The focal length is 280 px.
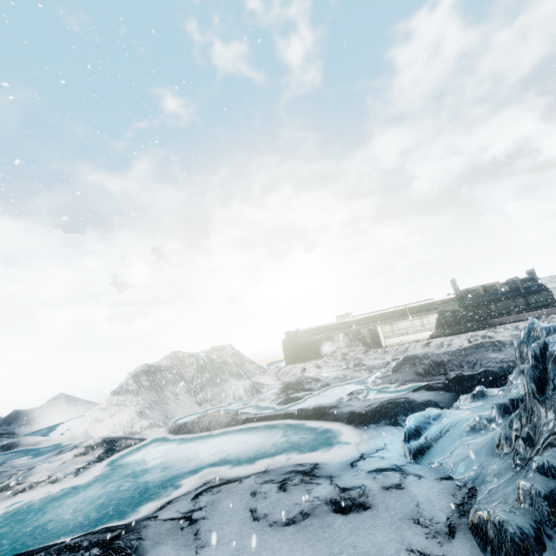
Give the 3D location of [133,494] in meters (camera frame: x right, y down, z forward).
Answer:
(-5.97, 8.95, 11.48)

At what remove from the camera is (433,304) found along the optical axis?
120ft

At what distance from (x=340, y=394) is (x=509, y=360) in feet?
35.3

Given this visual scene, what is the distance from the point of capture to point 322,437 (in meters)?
13.1

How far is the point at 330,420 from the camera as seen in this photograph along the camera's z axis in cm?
1450

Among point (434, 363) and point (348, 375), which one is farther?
point (348, 375)

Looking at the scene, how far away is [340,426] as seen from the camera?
44.5 feet

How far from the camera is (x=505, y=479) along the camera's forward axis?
19.7ft

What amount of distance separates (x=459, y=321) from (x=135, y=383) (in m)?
35.8

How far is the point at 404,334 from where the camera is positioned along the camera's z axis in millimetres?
35219

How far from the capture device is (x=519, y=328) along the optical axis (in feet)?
92.9

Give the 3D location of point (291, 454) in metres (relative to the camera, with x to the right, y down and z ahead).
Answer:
(0.56, 7.42, 11.66)

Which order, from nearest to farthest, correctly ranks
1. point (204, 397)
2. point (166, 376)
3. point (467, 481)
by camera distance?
point (467, 481) < point (204, 397) < point (166, 376)

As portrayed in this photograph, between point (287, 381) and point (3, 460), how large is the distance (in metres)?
24.8

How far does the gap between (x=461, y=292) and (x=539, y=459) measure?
37.9 meters

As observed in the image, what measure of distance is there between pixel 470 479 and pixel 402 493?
1.60 meters

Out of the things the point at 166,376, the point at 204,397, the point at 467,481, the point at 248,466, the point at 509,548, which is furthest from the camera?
the point at 166,376

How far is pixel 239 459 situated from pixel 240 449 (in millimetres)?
1371

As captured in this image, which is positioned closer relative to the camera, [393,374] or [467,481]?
[467,481]

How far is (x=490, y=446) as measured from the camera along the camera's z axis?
7.10 metres

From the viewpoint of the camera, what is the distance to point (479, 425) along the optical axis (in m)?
8.10

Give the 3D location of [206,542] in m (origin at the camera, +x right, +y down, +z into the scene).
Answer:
(-1.77, 6.53, 6.87)

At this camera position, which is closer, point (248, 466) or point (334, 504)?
point (334, 504)
